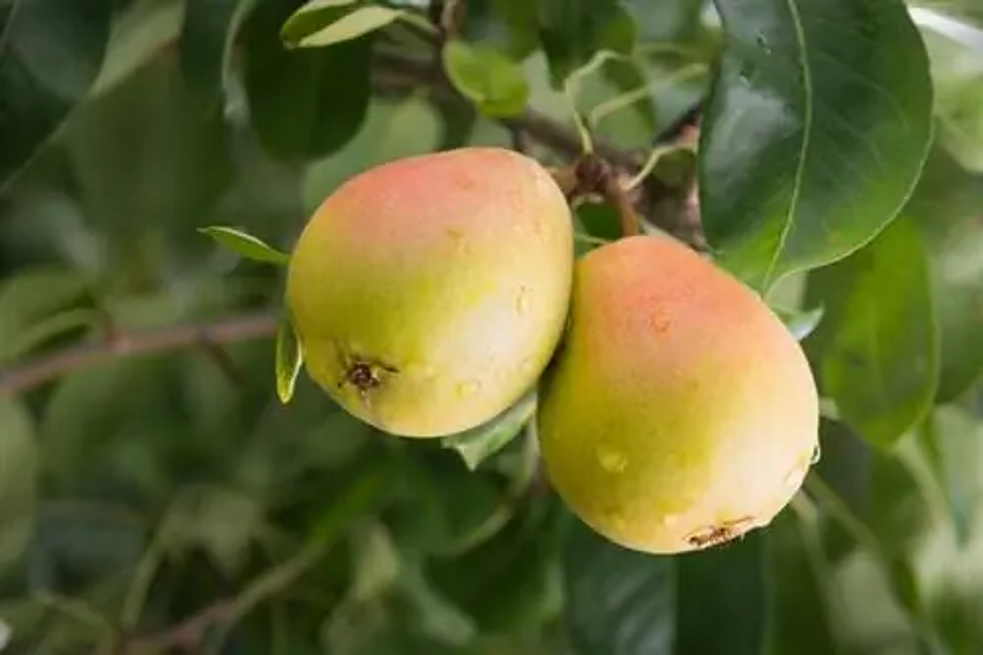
distance from camera to the leaf at <877, 335>? I need it in cm. -> roughly 72.6 cm
The small leaf near fruit at <492, 433> is how far from the camera? I need it in cm. -> roughly 64.3 cm
Where along the depth axis is the ripe pear at <675, 402>, counting from the camera? I need it in cm. -> roughly 55.3 cm
